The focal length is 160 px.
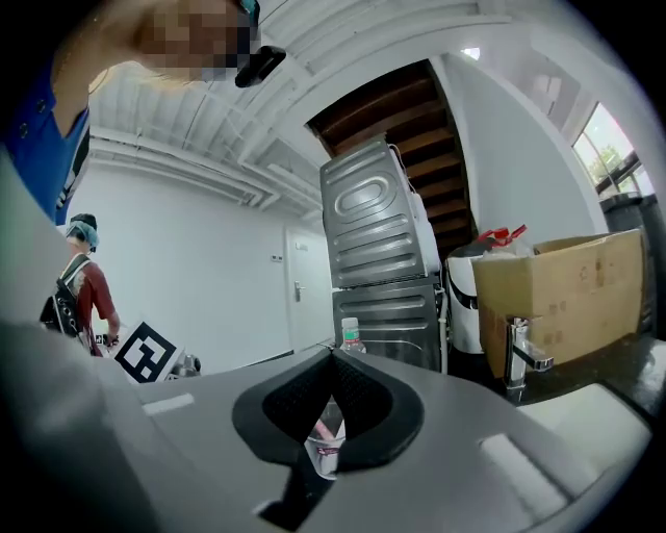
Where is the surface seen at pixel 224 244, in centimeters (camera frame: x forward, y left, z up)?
(175.7, 140.7, 35.0)

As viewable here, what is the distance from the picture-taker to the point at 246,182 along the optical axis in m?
1.702

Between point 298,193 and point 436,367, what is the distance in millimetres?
2334

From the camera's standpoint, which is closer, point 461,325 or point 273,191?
point 461,325

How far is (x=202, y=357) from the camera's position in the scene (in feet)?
4.302

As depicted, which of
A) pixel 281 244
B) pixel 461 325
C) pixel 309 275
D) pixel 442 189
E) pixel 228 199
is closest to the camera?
pixel 461 325

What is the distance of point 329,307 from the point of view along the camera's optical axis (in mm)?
3087

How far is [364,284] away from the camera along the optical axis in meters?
0.765

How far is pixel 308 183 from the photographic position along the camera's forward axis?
6.418ft

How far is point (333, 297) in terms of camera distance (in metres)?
0.857

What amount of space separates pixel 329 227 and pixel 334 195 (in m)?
0.205

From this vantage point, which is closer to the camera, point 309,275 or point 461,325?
point 461,325

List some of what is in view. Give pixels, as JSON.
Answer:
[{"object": "cardboard box", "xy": [562, 286]}, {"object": "cup", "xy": [326, 431]}]

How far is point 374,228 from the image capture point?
742 mm

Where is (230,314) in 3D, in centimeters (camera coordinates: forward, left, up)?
(168.7, 127.0, -53.0)

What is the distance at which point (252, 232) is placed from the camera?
2.095 m

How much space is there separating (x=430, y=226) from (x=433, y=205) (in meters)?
1.522

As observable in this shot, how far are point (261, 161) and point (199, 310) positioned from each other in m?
1.954
